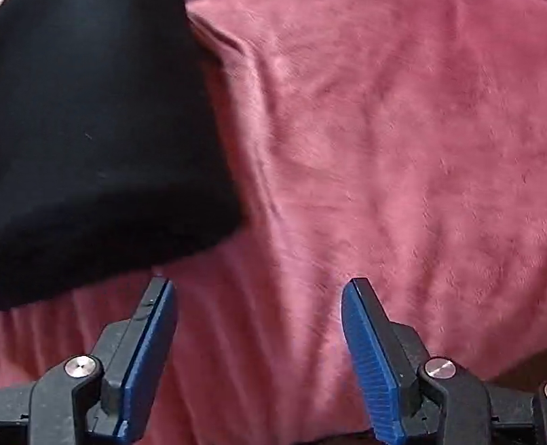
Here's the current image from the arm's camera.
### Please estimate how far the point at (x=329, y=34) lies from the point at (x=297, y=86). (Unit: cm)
3.0 cm

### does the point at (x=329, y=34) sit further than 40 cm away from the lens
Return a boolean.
false

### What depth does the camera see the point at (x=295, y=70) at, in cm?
17.3 cm

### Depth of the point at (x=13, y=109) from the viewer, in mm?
164 mm

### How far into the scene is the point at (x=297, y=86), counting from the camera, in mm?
171 mm

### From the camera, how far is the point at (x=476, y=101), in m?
0.148 m

